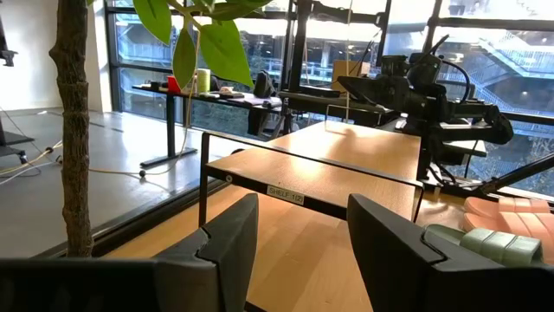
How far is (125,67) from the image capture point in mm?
4777

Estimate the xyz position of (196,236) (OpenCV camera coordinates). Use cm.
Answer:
(-2.0, 1.9, 6.8)

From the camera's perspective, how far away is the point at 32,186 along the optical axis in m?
2.233

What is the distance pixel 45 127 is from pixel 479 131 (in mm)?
4436

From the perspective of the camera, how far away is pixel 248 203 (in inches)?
3.65

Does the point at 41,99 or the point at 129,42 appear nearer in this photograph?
the point at 41,99

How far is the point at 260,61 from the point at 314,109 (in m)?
2.854

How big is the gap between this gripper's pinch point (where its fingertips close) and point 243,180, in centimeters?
17.2

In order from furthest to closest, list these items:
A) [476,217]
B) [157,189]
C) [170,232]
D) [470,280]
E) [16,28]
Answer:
[16,28] → [157,189] → [476,217] → [170,232] → [470,280]

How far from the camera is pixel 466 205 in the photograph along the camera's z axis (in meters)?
0.588

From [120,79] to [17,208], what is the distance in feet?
11.645

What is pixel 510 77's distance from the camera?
2.780m

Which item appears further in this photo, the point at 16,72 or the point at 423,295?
the point at 16,72

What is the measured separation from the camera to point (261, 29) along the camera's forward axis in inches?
147.89

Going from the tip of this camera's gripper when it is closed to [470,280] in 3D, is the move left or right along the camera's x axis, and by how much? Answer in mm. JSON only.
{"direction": "right", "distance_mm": 24}

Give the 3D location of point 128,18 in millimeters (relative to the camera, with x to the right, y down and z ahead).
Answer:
(-2477, -2312, 4555)

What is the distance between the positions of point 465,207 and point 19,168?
3318 mm

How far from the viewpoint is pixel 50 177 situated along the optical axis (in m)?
2.435

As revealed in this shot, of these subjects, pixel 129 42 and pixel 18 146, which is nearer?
pixel 18 146

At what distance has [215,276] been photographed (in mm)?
53

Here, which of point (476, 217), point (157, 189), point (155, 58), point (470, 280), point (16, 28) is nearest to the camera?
point (470, 280)

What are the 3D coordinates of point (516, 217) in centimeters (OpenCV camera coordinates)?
(40.8, 10.0, 47.8)

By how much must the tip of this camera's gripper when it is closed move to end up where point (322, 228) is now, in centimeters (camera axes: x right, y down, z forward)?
(6.3, 9.8, 37.0)

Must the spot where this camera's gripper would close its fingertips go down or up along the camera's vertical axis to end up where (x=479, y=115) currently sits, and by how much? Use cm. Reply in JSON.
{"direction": "up", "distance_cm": 13.1}

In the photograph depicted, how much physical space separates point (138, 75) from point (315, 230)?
16.856ft

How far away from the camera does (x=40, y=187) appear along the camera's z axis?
2233 millimetres

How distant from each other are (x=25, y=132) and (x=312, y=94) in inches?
144.49
